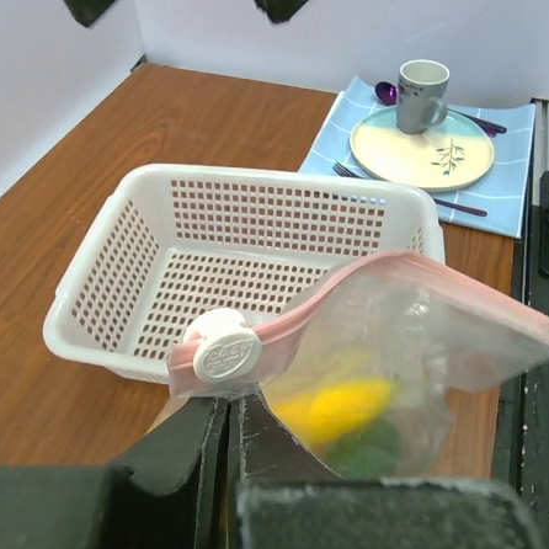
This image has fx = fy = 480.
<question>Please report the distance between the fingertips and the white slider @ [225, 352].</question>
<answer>approx. 4.3 cm</answer>
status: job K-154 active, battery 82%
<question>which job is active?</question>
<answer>Job K-154</answer>
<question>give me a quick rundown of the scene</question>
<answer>A dark gripper is holding a clear zip bag with a pink top edge and yellow and green items inside, in front of an empty white plastic basket on a brown wood-look table. Behind it, a plate with a grey mug and some dark cutlery sit on a light blue cloth. The walls behind the table are white.</answer>
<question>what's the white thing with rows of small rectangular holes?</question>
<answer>It's a plastic basket.</answer>
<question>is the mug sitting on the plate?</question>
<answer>Yes, the grey mug is standing on the plate.</answer>
